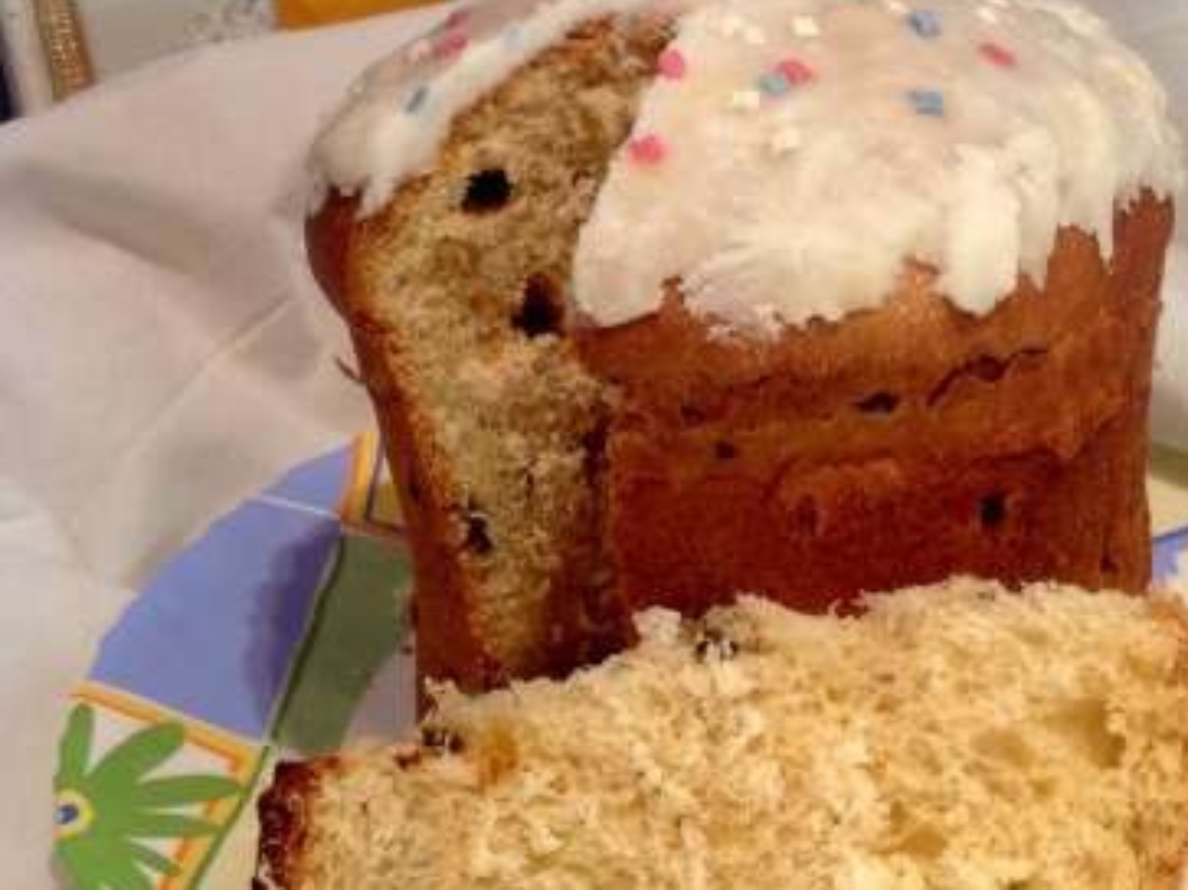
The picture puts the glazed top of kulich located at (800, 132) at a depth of 439 millimeters.
